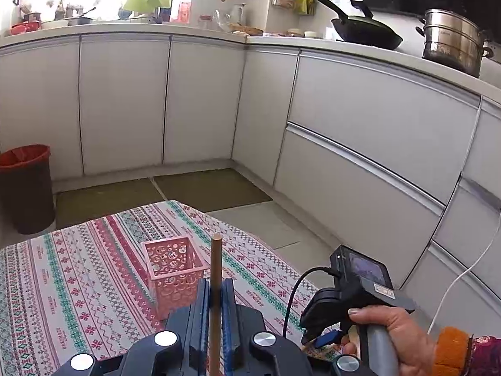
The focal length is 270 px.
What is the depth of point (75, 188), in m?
1.164
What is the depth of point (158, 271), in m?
0.396
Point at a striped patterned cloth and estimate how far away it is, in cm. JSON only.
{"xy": [59, 295], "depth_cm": 38.8}
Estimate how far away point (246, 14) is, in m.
1.422
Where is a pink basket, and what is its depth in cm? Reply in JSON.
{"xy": [174, 262], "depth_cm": 40.5}
